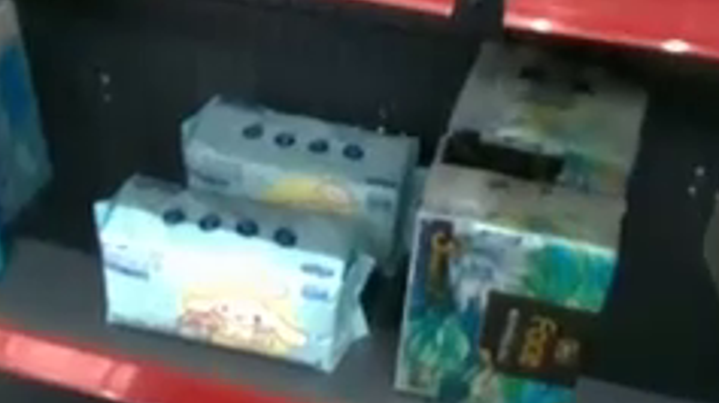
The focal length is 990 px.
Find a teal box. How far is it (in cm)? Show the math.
Pixel: (514, 265)
Opposite edges: (410, 276), (600, 317)
Span in the image = √((600 - 410)² + (317 - 276)²) = 194 px
Actual span ≈ 13.1 cm
Distance = focal length × actual span / span in the image = 990 × 13.1 / 194 = 66.9 cm
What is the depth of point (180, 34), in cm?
89.5
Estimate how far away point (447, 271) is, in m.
0.684
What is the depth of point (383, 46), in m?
0.841
